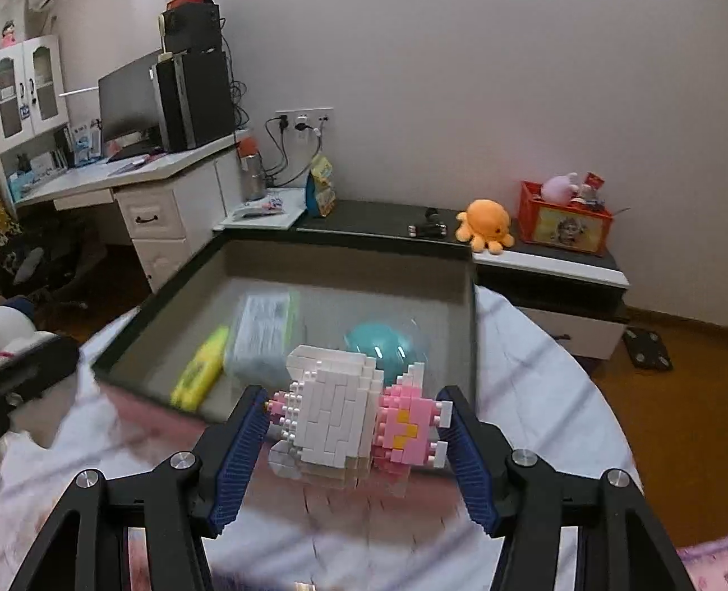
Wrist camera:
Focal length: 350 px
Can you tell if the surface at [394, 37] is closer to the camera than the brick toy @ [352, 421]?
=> No
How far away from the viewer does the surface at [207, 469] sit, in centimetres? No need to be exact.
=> Approx. 7 cm
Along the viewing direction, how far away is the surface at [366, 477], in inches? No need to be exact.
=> Approx. 4 in
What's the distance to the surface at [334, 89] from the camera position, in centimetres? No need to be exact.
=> Approx. 114 cm
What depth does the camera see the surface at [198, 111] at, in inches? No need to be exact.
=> Approx. 39 in
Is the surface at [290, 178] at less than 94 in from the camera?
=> Yes
